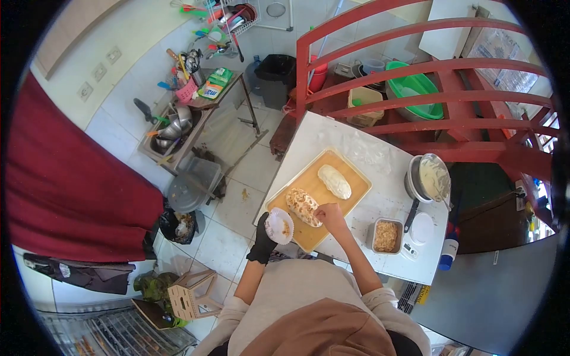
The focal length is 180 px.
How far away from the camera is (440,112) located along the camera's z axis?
1.981 ft

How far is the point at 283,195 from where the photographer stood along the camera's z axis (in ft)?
2.089

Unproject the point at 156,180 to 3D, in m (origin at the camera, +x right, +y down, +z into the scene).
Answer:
(-0.940, -0.009, 1.095)

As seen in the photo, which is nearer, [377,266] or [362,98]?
[377,266]

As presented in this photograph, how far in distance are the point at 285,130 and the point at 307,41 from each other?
0.982 metres

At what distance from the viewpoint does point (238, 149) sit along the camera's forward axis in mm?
1454

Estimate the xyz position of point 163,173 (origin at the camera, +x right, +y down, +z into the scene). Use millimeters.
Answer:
(-898, -57, 1143)

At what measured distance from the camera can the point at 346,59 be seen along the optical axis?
4.019 feet

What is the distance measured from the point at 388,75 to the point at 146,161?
1.387 meters

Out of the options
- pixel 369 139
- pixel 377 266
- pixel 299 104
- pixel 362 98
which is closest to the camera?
pixel 377 266

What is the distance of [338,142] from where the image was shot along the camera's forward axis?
2.238 ft

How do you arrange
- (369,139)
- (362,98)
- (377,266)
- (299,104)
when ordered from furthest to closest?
(362,98)
(299,104)
(369,139)
(377,266)

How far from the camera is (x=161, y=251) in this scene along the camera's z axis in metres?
1.298

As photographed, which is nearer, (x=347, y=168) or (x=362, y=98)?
(x=347, y=168)

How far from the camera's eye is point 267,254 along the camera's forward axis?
47.7 centimetres

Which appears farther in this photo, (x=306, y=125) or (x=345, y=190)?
(x=306, y=125)

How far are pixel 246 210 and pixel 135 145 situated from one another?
97.1cm

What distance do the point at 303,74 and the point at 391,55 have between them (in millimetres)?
918

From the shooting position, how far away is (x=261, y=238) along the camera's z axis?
0.492 meters

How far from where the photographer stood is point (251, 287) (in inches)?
16.03

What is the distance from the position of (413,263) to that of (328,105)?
1.333 metres

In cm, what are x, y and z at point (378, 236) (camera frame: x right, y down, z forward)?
(30.7, 18.1, 52.4)

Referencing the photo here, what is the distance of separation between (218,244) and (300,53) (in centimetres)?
138.2
